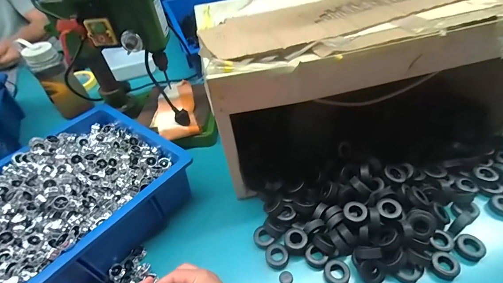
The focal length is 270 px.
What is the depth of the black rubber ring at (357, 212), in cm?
43.0
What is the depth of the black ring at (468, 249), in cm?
40.5
